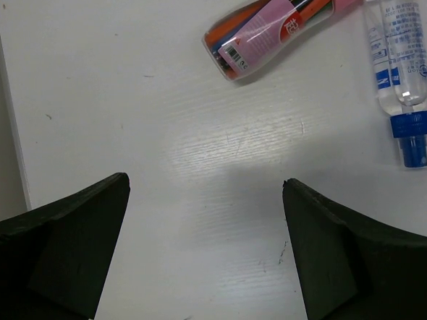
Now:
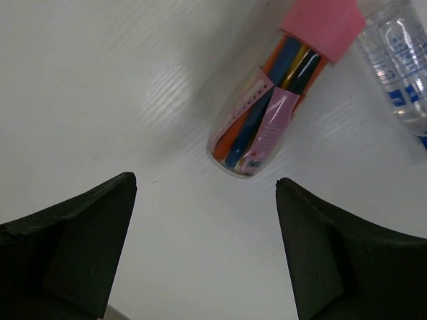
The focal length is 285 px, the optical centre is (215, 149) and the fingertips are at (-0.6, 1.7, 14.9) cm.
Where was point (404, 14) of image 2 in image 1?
out of view
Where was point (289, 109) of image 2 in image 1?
[282, 15]
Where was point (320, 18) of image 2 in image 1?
out of view
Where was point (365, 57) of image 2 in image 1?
[365, 33]
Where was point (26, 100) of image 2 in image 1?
out of view
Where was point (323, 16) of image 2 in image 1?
out of view
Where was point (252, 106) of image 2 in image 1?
[258, 1]
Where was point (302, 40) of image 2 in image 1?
out of view
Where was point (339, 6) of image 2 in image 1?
out of view
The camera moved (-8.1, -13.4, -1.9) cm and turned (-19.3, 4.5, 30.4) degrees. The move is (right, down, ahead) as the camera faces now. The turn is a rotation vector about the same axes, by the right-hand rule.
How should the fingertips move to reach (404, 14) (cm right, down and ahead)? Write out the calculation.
Same point in image 1: out of view, so can't triangulate
Depth by eye ≈ 16.6 cm
Right of the camera ≈ 11.2 cm
Down from the camera ≈ -8.0 cm
From the fingertips = (right, down, depth) - fingertips = (11.2, -8.0, 16.6) - (-0.6, 1.7, 14.9) = (11.8, -9.7, 1.7) cm
If I closed now, would that point be between the fingertips? no
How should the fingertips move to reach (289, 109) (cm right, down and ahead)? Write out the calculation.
Same point in image 1: (282, 15)
Lens distortion: small
Corrected for the turn = (282, 15) rotated by (19.3, -4.5, -30.4) degrees = (148, -141)
Disparity in y = -141 - 109 = -250 px
Pixels from centre = -141 - 149 = -290 px
Depth = (focal length × move down - pixels from centre × move ahead) / disparity = (285 × (-13.4) - (-290) × (-1.9)) / (-250) = (-3819 - 551) / (-250) = -4370 / (-250) = 17.5 cm
Right of the camera = (x - centre x) × depth / focal length = (289 - 215) × 17.5 / 285 = 4.5 cm
Down from the camera = (y - centre y) × depth / focal length = (109 - 149) × 17.5 / 285 = -2.5 cm
From the fingertips = (right, down, depth) - fingertips = (4.5, -2.5, 17.5) - (-0.6, 1.7, 14.9) = (5.1, -4.2, 2.6) cm
If I closed now, would that point be between the fingertips? no
